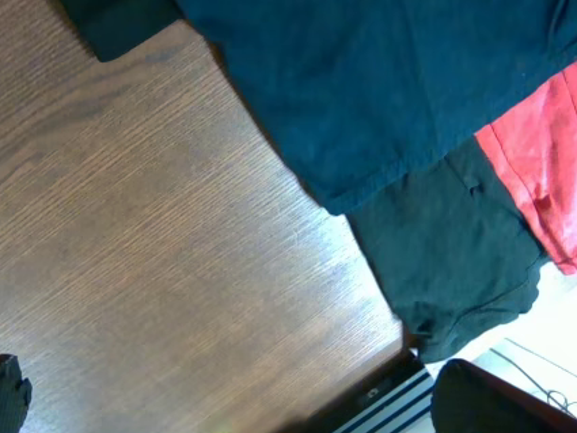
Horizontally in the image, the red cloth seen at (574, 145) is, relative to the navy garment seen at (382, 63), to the right.
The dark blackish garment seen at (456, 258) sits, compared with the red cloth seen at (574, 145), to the left in the photo.
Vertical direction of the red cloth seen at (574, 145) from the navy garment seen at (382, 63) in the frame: down
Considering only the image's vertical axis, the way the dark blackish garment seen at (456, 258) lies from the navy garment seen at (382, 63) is down.
